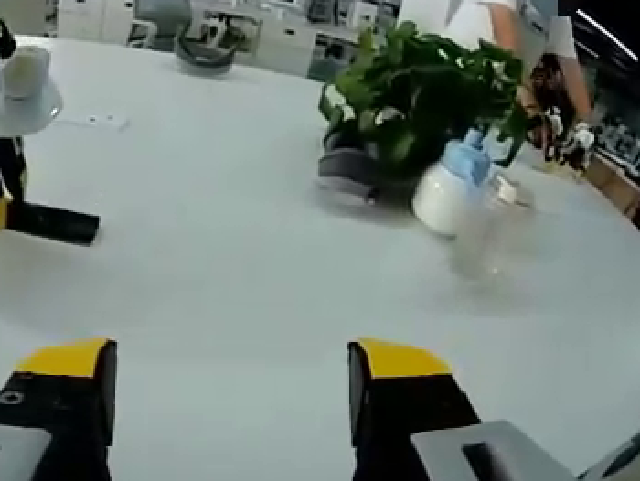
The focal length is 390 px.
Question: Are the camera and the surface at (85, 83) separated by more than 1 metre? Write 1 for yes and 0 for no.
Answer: 0

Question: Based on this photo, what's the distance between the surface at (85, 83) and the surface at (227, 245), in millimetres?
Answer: 572 millimetres

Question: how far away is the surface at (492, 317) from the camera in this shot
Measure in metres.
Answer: 0.465 metres

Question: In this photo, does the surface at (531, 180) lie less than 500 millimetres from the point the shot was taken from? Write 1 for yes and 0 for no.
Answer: 0

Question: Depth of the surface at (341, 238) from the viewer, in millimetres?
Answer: 503 millimetres

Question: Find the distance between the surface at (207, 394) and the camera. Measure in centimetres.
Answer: 28.0 centimetres

